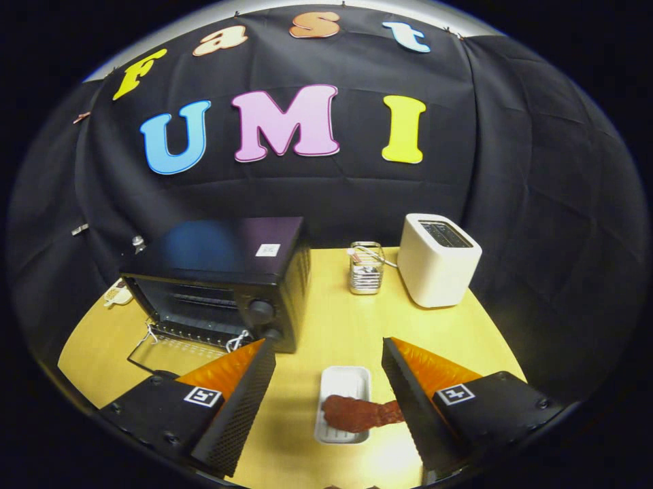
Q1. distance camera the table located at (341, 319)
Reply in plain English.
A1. 42.6 centimetres from the camera.

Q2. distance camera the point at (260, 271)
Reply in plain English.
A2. Approximately 28.2 centimetres.

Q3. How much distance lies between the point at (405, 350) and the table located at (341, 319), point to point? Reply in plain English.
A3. My estimate is 32.8 centimetres.

